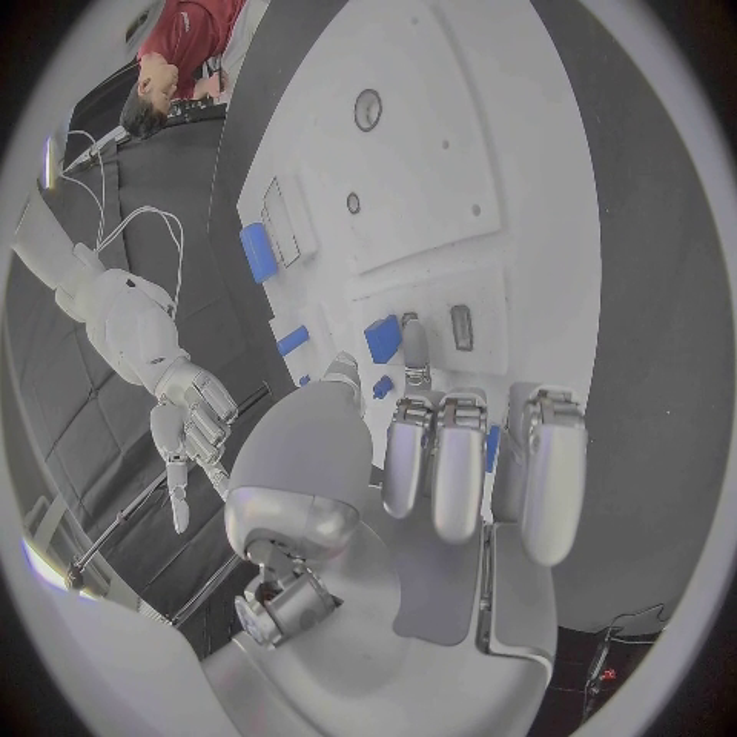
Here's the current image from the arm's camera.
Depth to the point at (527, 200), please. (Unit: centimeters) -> ~6.6 cm
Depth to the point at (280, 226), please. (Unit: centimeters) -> ~17.2 cm
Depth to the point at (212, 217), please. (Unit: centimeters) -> ~40.3 cm
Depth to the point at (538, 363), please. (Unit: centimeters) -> ~9.3 cm
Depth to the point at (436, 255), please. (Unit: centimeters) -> ~11.1 cm
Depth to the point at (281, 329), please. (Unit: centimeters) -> ~29.0 cm
